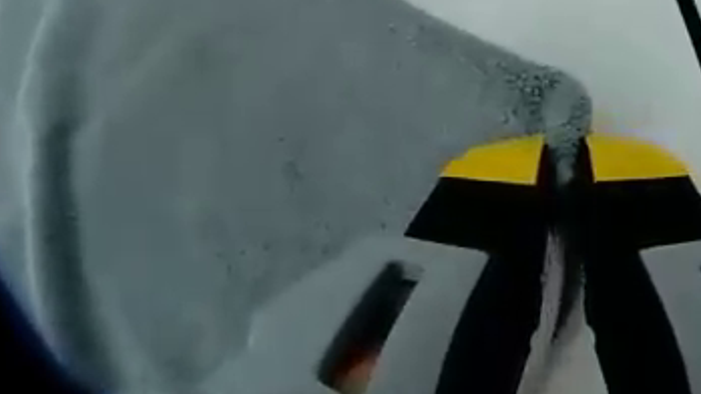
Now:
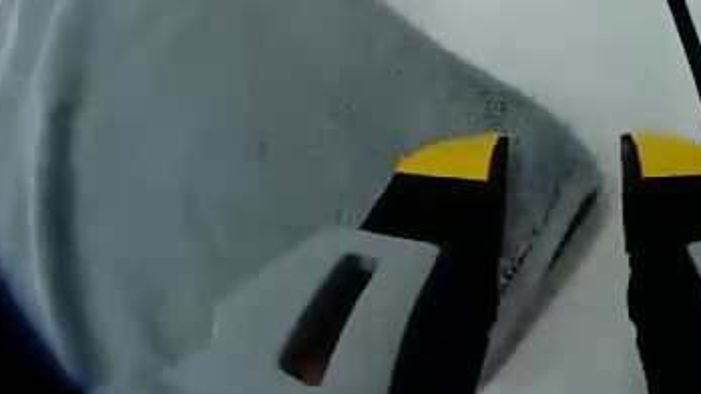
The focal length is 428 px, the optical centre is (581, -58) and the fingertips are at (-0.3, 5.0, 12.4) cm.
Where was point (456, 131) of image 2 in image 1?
[498, 131]
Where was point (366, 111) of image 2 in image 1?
[395, 116]
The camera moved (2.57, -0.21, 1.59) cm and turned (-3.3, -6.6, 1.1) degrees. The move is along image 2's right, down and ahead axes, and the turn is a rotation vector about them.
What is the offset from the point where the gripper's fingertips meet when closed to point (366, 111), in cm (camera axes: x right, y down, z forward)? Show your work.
Match in image 1: (395, 116)
Lens distortion: too large to triangulate
Estimated depth ≈ 13.3 cm
Right of the camera ≈ -7.8 cm
Down from the camera ≈ 6.2 cm
Offset = (right, down, depth) - fingertips = (-7.8, 6.2, 13.3) - (-0.3, 5.0, 12.4) = (-7.5, 1.2, 0.9) cm
If I closed now, would that point be between the fingertips? no
